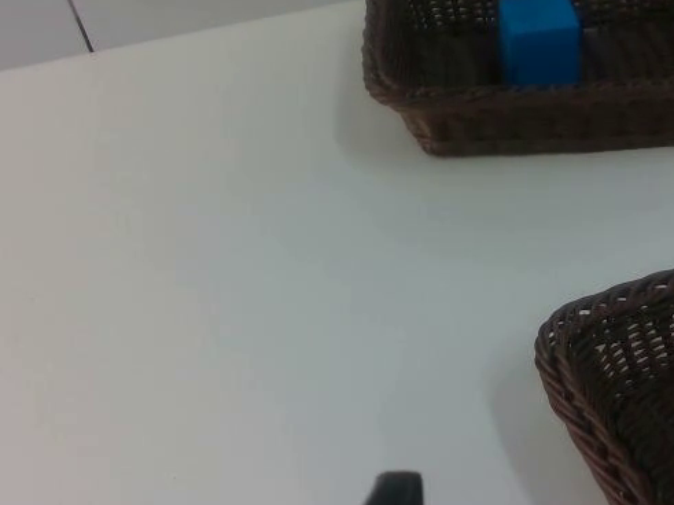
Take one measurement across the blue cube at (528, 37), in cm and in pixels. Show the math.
Actual span ≈ 5.6 cm
Edges: (500, 37), (579, 37)
Apparent span = 579 − 500 = 79 px
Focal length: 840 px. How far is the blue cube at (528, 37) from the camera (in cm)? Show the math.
Distance from the camera = focal length × actual span ÷ apparent span = 840 × 5.6 ÷ 79 = 59.5 cm
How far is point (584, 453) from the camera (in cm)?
38.4
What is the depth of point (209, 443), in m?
0.46
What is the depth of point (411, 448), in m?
0.45
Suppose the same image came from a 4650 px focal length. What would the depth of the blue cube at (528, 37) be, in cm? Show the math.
Distance from the camera = focal length × actual span ÷ apparent span = 4650 × 5.6 ÷ 79 = 329.6 cm
